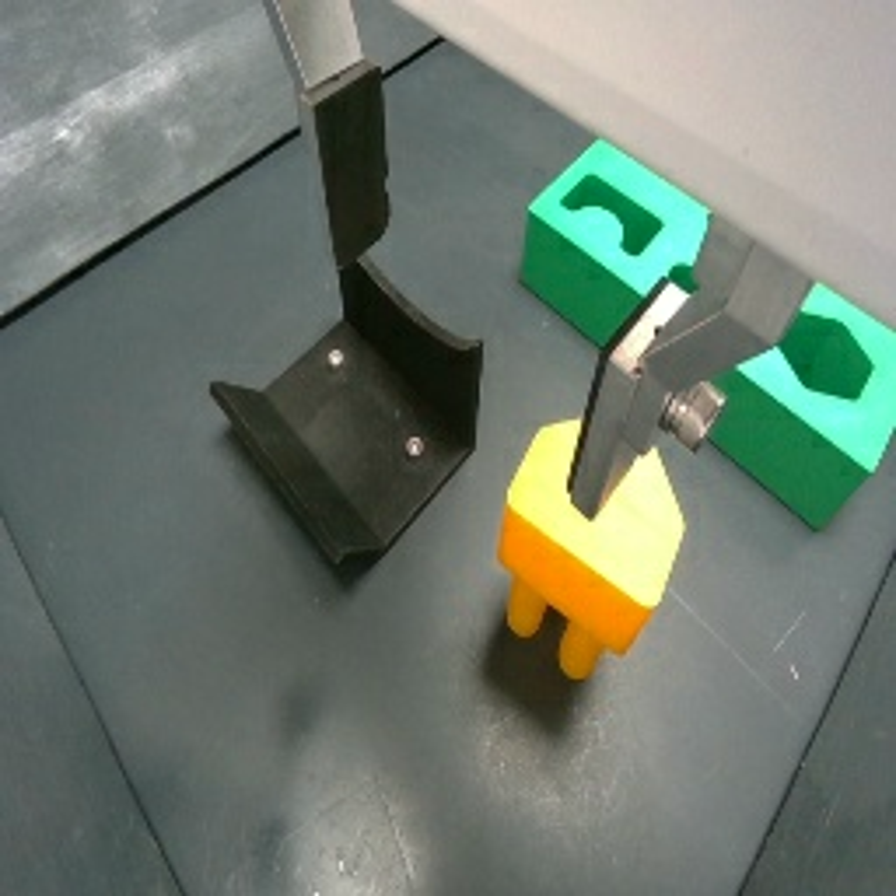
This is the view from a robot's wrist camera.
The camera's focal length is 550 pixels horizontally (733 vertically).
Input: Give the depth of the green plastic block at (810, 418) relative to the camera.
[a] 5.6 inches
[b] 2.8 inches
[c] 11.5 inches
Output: c
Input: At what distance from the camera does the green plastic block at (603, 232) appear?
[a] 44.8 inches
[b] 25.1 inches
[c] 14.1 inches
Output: c
